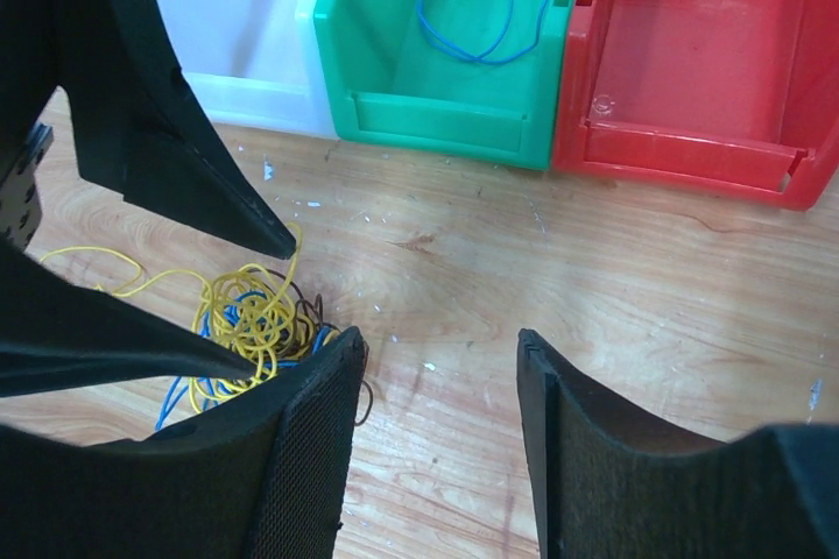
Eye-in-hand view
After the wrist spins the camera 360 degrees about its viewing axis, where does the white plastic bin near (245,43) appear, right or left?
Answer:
left
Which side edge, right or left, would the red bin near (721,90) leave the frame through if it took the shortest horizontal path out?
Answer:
right
